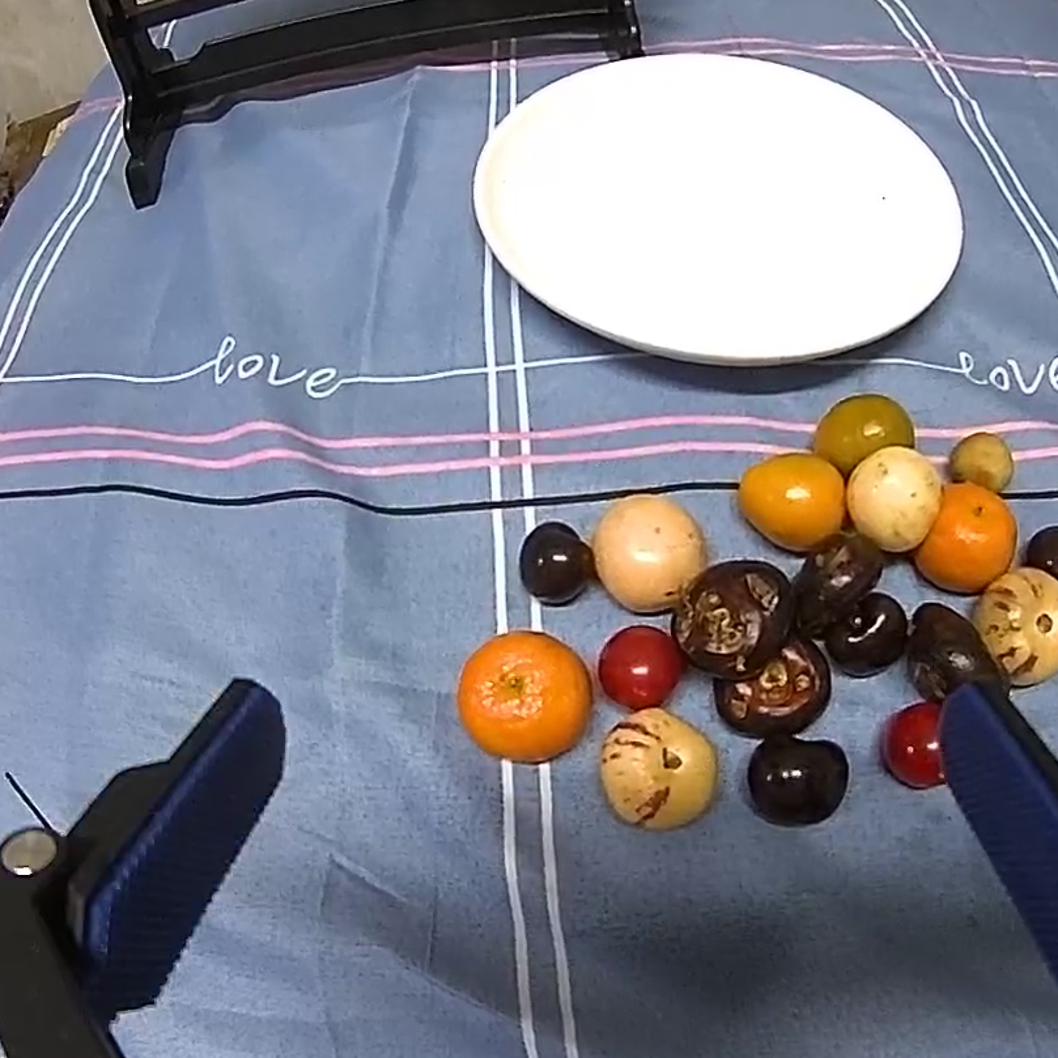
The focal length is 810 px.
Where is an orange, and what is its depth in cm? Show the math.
Pixel: (526, 695)
Endpoints: (457, 697), (591, 697)
Size in pixels = 591 - 457 = 134 px
Real size: about 4.6 cm
Distance from the camera = focal length * real size / size in pixels = 810 * 4.6 / 134 = 27.8 cm
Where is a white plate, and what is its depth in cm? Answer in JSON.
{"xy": [722, 211], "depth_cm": 42.5}
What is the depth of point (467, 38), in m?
0.49
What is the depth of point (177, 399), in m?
0.36
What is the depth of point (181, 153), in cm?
47.7
